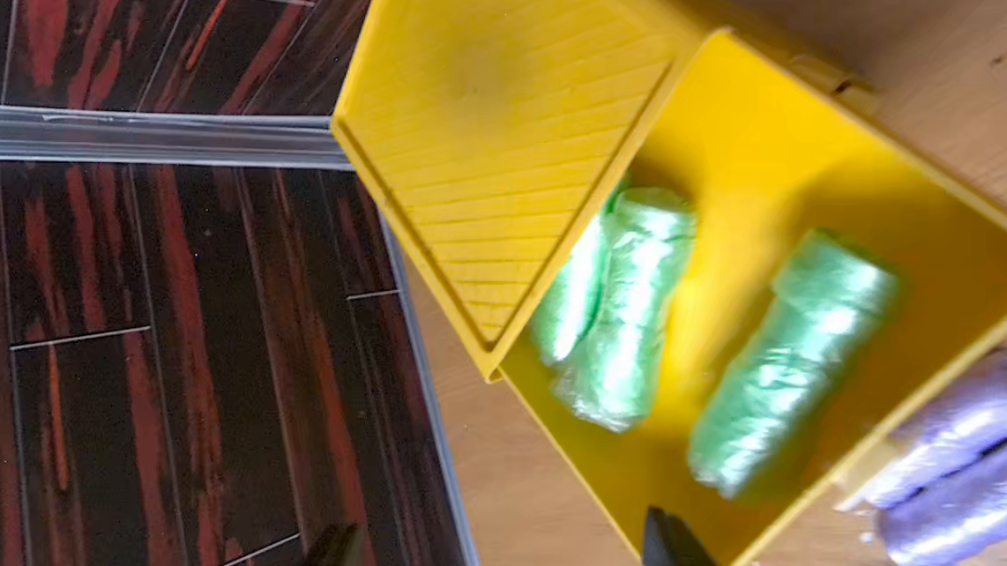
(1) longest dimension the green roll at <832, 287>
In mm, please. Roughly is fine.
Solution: 109
